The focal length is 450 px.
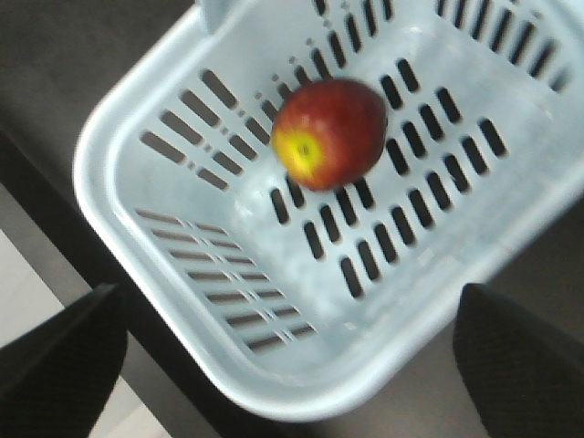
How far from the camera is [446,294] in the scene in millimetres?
198

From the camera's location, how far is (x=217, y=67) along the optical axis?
254 mm

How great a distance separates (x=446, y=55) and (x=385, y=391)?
25.4 centimetres

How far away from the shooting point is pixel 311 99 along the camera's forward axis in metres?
0.294

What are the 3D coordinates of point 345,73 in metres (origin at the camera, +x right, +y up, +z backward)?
(0.039, 0.099, -0.342)

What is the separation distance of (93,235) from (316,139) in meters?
0.218

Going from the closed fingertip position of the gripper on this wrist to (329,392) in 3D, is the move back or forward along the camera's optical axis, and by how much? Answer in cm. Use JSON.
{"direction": "forward", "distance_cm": 8.3}

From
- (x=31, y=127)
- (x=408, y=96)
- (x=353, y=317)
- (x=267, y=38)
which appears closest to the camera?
(x=267, y=38)

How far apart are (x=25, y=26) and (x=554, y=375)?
1.883 feet

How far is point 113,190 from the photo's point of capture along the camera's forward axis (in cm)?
23.5

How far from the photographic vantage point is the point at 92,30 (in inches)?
18.55

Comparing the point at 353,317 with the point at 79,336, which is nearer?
the point at 79,336

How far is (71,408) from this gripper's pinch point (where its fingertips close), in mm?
54

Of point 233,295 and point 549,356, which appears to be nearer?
point 549,356

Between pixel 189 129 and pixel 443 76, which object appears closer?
pixel 189 129

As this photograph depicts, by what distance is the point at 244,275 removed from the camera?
32.0 cm

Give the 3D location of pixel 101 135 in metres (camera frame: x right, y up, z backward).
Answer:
(-0.095, 0.034, -0.228)

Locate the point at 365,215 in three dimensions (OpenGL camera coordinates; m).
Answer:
(0.055, -0.009, -0.342)

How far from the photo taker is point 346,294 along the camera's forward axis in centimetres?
33.0

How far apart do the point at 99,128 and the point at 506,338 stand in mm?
202

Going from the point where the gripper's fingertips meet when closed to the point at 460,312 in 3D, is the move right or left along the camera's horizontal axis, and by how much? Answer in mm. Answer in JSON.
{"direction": "right", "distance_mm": 44}

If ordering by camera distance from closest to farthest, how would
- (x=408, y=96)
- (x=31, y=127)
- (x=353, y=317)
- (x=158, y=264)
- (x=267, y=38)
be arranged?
(x=158, y=264) → (x=267, y=38) → (x=353, y=317) → (x=408, y=96) → (x=31, y=127)

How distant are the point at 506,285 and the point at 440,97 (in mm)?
146

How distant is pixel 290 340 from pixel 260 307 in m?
0.034

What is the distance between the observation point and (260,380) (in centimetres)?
20.9

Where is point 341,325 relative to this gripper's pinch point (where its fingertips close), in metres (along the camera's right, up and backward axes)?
(0.034, -0.055, -0.200)

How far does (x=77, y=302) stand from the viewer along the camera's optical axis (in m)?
0.104
